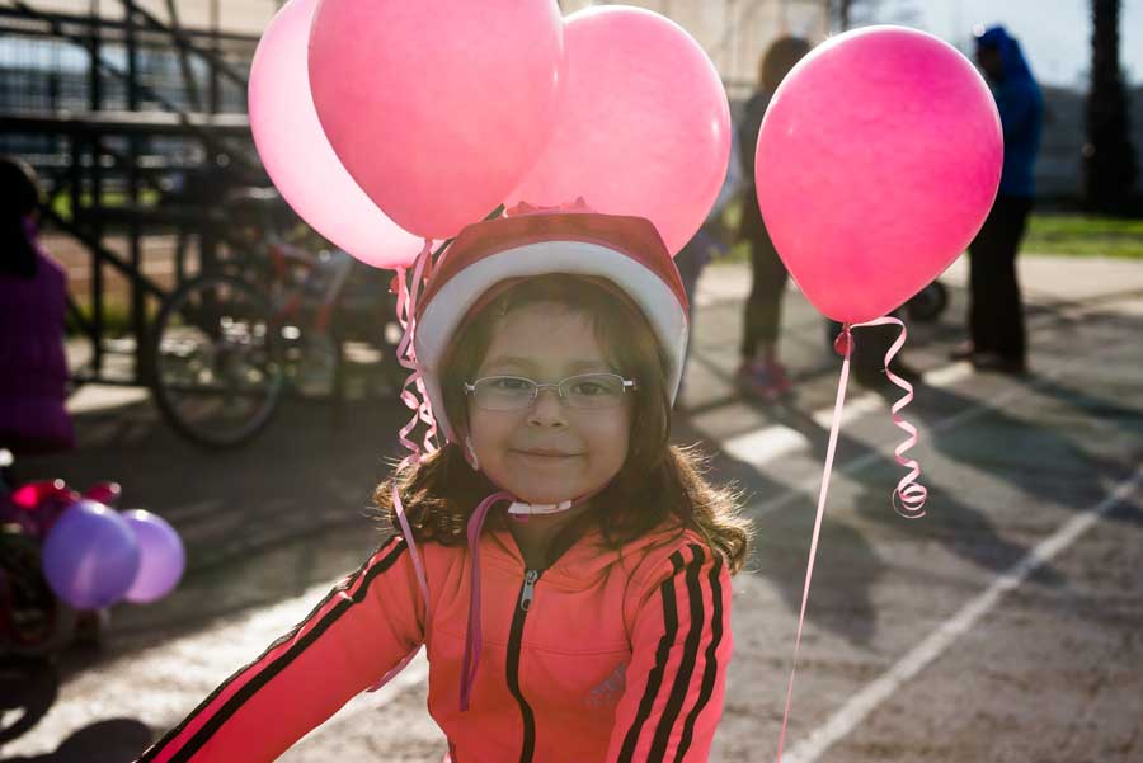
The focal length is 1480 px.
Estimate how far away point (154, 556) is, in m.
4.555
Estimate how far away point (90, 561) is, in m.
4.234
